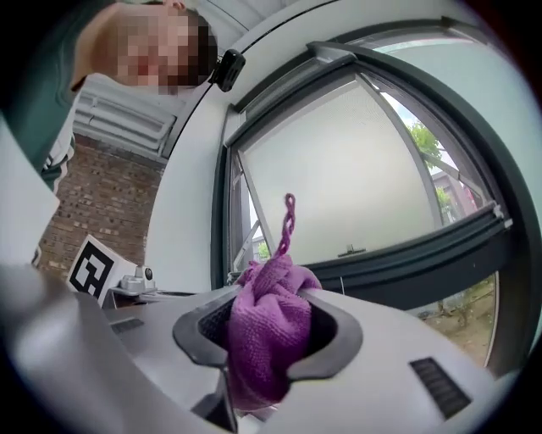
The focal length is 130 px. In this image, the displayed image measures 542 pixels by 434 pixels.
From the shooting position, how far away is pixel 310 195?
0.53 metres

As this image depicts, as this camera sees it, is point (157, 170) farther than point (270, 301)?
Yes

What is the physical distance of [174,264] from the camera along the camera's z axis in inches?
14.29

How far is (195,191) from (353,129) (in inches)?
28.33

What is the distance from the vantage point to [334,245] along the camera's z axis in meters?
0.48

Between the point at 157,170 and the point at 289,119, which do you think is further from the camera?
the point at 157,170

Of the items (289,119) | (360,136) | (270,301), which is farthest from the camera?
(289,119)

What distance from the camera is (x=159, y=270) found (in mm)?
317

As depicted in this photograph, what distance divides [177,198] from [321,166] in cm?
59.9

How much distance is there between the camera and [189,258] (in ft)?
1.35

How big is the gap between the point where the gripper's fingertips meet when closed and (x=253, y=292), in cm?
3.4

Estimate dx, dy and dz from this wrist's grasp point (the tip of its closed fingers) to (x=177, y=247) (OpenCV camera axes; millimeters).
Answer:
(-325, 40, 282)

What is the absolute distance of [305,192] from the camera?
21.49 inches

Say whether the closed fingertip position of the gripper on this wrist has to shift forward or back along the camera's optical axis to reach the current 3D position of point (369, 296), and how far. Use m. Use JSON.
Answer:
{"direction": "forward", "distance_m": 0.081}

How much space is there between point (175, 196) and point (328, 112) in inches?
29.37

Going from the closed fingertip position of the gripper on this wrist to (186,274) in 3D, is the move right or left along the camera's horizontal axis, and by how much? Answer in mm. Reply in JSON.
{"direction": "left", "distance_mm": 294}

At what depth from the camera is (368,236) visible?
40.6 cm

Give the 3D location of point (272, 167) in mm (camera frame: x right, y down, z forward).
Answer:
(3, -277, 638)

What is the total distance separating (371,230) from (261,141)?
0.70 metres

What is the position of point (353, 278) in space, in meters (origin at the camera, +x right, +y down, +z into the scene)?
(0.152, 0.107, 0.203)

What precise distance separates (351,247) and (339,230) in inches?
3.15

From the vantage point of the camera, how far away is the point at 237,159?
2.281ft

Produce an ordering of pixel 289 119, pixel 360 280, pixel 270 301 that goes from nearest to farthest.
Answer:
pixel 270 301
pixel 360 280
pixel 289 119

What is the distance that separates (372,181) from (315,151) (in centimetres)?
26.7

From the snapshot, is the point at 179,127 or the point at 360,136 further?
the point at 179,127

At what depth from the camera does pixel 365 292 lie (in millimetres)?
194

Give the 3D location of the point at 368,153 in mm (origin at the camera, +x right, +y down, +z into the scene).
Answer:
(369, -255, 387)
